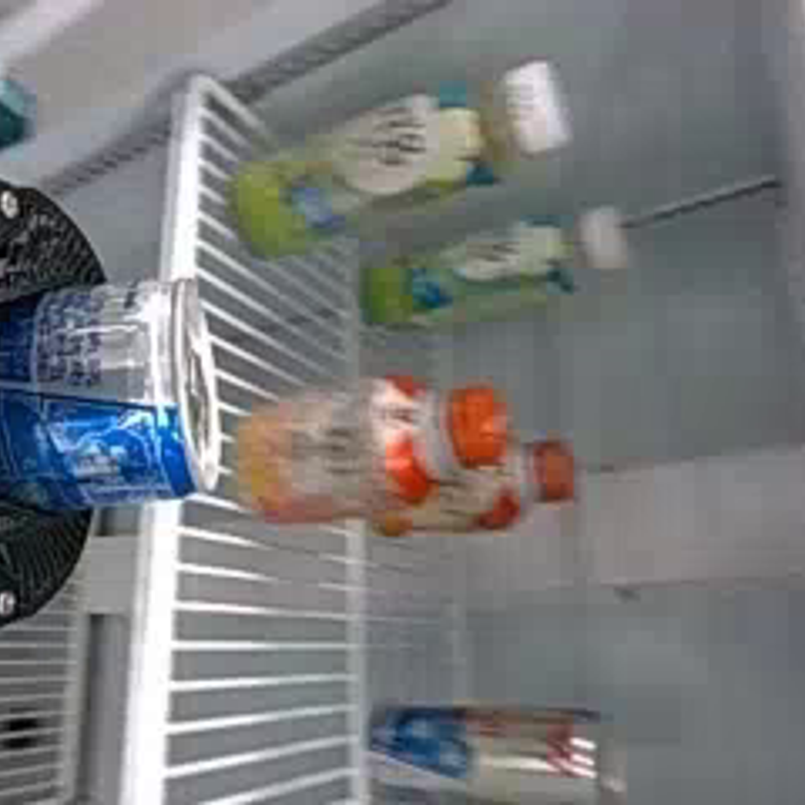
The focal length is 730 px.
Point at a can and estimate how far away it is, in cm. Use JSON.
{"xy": [514, 756], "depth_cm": 37.9}
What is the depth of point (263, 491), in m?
0.36
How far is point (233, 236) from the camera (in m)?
0.42
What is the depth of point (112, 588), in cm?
80.9
